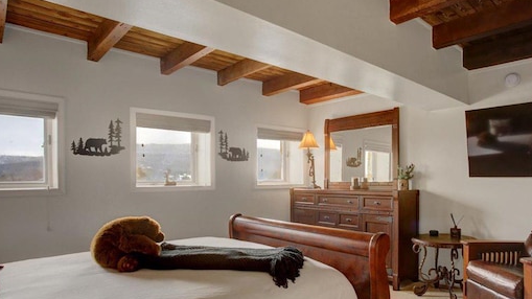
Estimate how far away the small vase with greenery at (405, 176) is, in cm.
410.5
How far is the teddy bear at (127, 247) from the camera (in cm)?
182.3
